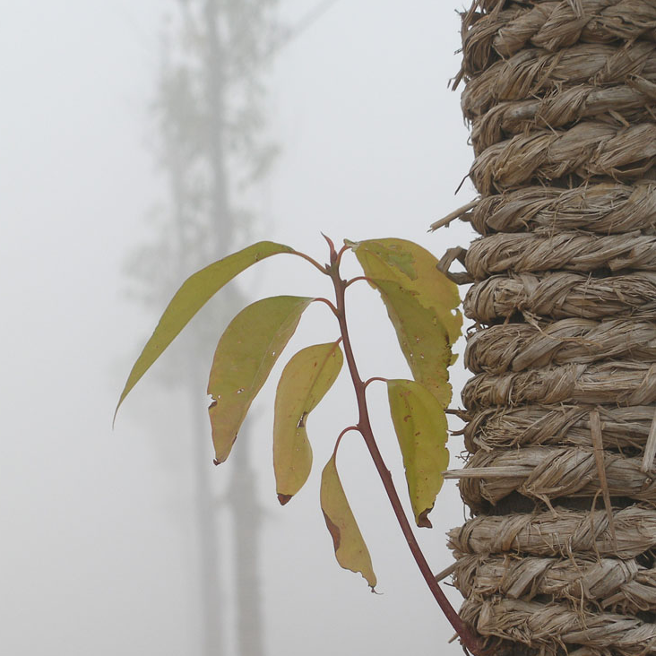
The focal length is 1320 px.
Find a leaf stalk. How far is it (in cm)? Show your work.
Position in the image: (382, 466)
Edge pixels: (323, 235), (473, 653)
Size in the image = √((473 - 323)² + (653 - 235)²) = 444 px
Physical size ≈ 19.6 cm
Depth = focal length × physical size / size in the image = 1320 × 19.6 / 444 = 58.3 cm
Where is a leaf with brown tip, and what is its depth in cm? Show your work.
Position in the image: (194, 303)
Edge pixels: (114, 417), (264, 240)
Size in the image = √((264 - 114)² + (417 - 240)²) = 232 px
Physical size ≈ 10.1 cm
Depth = focal length × physical size / size in the image = 1320 × 10.1 / 232 = 57.5 cm
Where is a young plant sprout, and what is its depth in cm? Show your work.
Position in the image: (317, 374)
Edge pixels: (233, 253), (479, 653)
Size in the image = √((479 - 233)² + (653 - 253)²) = 470 px
Physical size ≈ 21.3 cm
Depth = focal length × physical size / size in the image = 1320 × 21.3 / 470 = 59.8 cm
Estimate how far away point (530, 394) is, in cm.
53.8
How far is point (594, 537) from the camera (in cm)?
51.7
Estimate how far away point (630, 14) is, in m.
0.543
